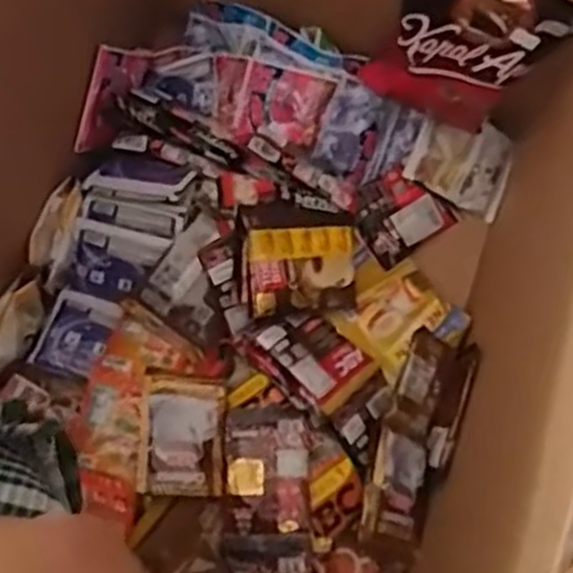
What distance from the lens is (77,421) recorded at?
0.65 m

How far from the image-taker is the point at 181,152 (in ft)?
2.29

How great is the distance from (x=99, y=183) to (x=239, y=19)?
0.670 feet

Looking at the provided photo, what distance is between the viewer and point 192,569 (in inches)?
24.01

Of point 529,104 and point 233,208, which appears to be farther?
point 529,104

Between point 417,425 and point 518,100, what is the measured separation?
32.5 cm

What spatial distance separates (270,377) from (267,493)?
0.10 metres

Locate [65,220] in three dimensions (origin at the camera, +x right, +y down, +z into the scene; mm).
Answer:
(-203, -59, 680)

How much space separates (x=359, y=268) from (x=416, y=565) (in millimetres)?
269

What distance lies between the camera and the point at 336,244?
687 mm

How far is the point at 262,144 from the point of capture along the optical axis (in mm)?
691

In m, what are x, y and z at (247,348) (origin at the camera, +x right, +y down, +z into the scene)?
(-0.037, 0.055, 0.680)

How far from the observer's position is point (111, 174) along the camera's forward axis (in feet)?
2.31

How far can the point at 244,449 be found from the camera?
2.068 ft

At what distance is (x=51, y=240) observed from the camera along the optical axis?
68.6 cm

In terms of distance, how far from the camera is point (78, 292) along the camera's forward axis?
716 millimetres

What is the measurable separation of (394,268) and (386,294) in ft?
0.12

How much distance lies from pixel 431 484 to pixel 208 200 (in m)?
0.32

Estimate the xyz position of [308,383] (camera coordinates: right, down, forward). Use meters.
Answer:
(0.016, 0.083, 0.647)
